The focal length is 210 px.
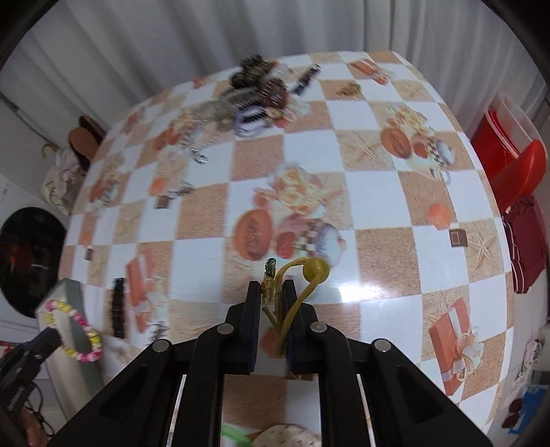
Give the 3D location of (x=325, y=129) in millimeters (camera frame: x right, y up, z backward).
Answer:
(69, 130, -232)

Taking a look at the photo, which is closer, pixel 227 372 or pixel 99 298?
pixel 227 372

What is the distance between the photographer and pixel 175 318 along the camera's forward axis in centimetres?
19.3

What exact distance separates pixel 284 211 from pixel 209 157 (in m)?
0.130

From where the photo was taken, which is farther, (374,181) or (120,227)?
(120,227)

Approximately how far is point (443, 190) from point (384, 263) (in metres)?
0.119

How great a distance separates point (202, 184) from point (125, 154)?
0.226m

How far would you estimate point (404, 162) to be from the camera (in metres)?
0.195

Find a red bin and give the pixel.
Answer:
(509, 154)

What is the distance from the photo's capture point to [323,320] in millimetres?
165

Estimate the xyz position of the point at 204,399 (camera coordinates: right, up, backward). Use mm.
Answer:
(-17, -43, -41)

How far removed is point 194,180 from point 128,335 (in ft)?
0.704

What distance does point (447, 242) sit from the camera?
0.157 meters

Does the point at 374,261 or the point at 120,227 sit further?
the point at 120,227

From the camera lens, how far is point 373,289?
0.539 feet

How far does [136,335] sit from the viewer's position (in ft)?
0.640

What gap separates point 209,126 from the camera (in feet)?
0.914

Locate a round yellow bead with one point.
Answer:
(315,269)

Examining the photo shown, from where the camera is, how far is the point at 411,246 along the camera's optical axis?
0.167 m
